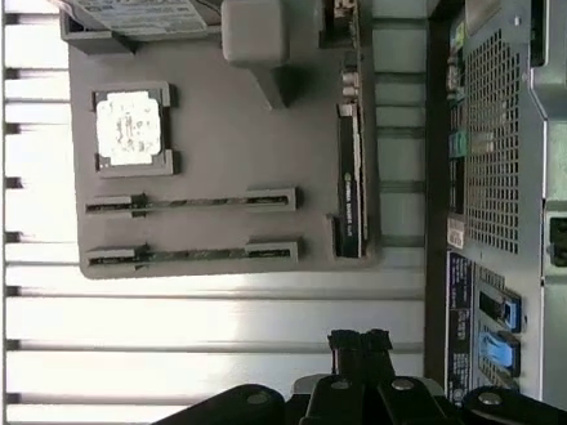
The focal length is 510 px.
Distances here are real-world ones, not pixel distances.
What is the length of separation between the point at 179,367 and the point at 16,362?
121mm

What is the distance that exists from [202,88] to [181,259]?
0.396 ft

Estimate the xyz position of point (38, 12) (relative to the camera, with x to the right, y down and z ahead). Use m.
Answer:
(-0.179, -0.147, 0.379)

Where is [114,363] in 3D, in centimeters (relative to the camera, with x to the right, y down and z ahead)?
(-12.4, 11.1, 38.9)

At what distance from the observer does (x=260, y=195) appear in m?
0.343

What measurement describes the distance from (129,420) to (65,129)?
0.722 feet

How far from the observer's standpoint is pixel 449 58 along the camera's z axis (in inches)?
13.05

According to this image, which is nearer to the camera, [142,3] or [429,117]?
[142,3]

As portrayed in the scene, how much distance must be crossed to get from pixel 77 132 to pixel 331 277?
0.210m

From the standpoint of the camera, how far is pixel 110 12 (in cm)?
29.7

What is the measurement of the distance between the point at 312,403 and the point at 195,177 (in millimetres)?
283

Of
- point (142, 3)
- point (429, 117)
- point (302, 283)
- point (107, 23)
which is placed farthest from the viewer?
point (302, 283)

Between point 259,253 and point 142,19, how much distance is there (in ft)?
0.539

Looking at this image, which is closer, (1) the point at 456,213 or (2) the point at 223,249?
(1) the point at 456,213

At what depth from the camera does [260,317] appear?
1.238 ft

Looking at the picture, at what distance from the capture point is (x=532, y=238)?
0.207m

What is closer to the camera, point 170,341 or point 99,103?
point 99,103

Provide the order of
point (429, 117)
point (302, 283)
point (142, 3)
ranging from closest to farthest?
point (142, 3), point (429, 117), point (302, 283)

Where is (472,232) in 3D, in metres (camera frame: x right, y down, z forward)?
(0.112, 0.012, 0.293)

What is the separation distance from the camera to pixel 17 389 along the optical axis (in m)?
0.397

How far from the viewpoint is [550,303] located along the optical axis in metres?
0.198

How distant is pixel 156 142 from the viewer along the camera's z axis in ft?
1.165

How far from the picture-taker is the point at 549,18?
20.5 centimetres
